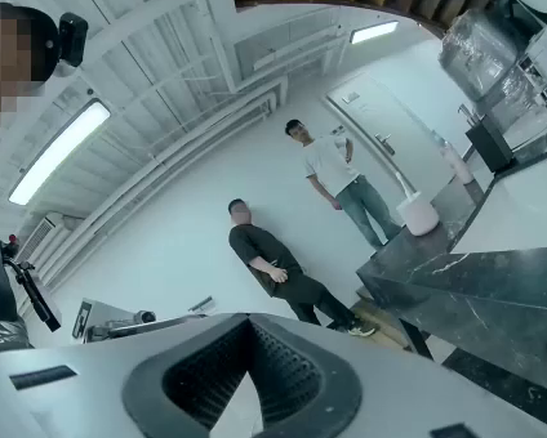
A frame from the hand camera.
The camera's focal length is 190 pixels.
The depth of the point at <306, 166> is 6.4 feet.
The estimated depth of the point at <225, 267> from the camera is 6.7 feet.
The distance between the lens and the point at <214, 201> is 7.2 feet.
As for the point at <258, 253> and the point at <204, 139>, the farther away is the point at <204, 139>.
